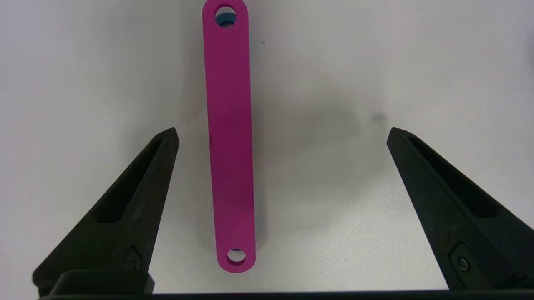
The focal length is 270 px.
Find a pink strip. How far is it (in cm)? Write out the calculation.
Location: (230, 137)
Opposite edges: (209, 137), (252, 135)
Size in pixels = √((252 − 209)² + (137 − 135)²) = 43 px
Actual size ≈ 1.9 cm
Distance = focal length × actual size / size in pixels = 270 × 1.9 / 43 = 11.9 cm
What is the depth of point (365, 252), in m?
0.15
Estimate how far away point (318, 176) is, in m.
0.14
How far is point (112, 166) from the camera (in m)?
0.14
